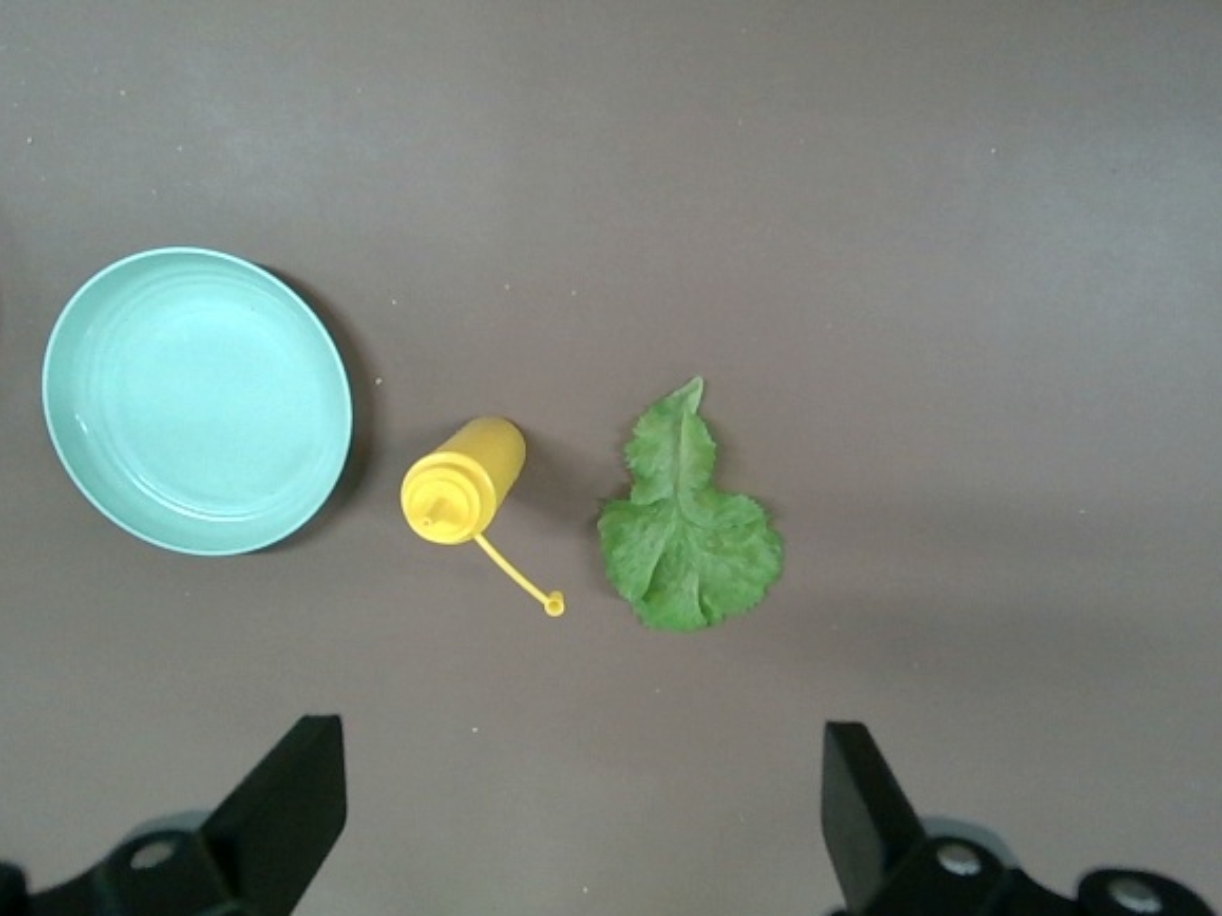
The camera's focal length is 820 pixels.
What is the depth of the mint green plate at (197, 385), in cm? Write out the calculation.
True size ≈ 19.7 cm
Opposite edges: (53, 329), (338, 471)
Size in the image = sqrt((338 - 53)^2 + (471 - 329)^2) = 318 px
Distance from the camera = focal length * true size / size in the image = 820 * 19.7 / 318 = 50.8 cm
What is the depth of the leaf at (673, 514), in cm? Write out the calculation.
True size ≈ 13.9 cm
Opposite edges: (634, 435), (724, 616)
Size in the image = sqrt((724 - 634)^2 + (616 - 435)^2) = 202 px
Distance from the camera = focal length * true size / size in the image = 820 * 13.9 / 202 = 56.4 cm
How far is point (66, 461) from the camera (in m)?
0.524
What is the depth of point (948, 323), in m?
0.527
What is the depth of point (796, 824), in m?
0.595
